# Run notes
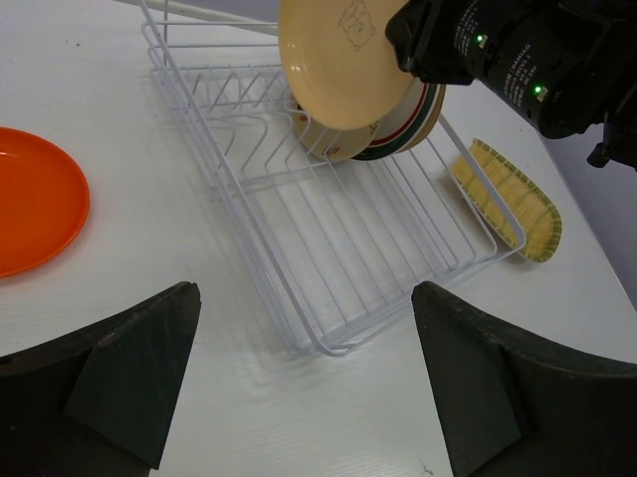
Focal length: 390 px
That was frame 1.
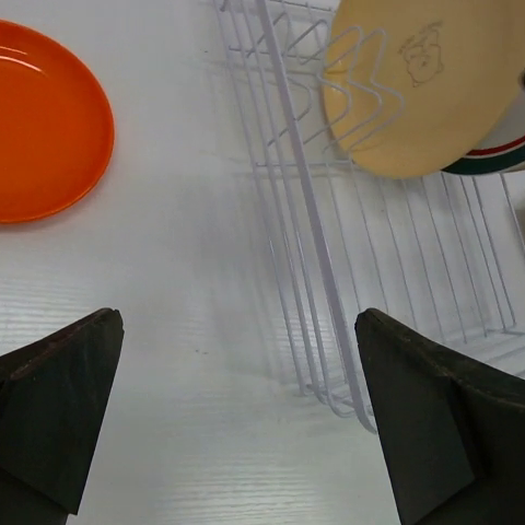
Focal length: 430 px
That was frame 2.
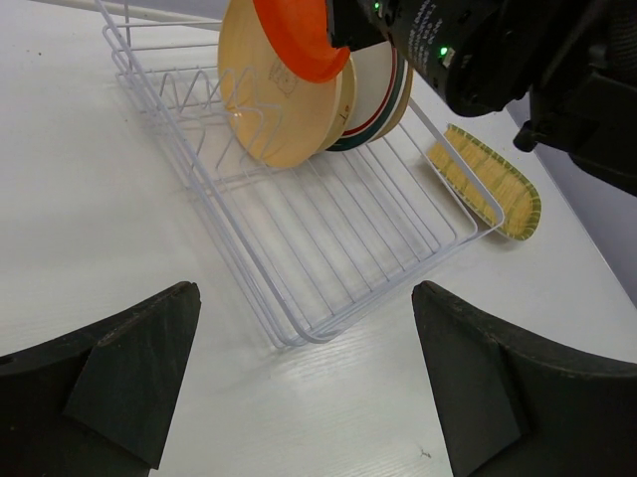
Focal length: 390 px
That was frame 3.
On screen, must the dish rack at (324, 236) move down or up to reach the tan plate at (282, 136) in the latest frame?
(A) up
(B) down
A
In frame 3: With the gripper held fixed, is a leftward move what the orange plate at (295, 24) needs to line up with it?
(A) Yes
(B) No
B
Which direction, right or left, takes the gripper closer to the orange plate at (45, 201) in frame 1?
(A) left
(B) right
A
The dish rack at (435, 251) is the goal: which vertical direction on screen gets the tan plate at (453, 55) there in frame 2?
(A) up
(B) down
B
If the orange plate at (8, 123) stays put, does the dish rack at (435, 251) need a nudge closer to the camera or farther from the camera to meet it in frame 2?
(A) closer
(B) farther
A
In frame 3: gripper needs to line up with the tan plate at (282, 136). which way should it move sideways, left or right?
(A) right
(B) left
B
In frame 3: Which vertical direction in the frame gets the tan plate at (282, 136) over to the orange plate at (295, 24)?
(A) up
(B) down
A
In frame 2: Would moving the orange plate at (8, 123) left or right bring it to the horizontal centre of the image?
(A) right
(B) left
A
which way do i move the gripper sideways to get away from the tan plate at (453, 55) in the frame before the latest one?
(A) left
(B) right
A
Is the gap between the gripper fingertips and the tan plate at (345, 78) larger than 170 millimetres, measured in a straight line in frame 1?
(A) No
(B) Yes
B
